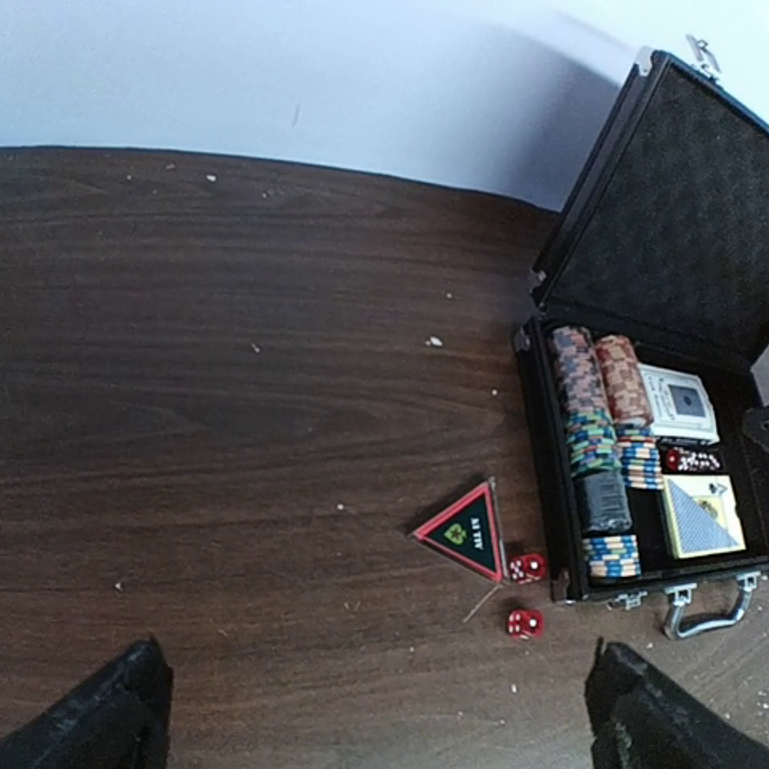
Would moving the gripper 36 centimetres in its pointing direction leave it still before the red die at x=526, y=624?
Nope.
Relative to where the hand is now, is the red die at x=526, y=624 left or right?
Right, judging by the image.
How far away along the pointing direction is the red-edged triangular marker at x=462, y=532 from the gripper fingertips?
About 19.2 centimetres along the axis.
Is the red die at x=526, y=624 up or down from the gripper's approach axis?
In the tool frame, the vertical direction toward the red die at x=526, y=624 is down.
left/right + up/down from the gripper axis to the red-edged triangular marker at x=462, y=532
The gripper should go 5.0 centimetres right and 11.5 centimetres down.
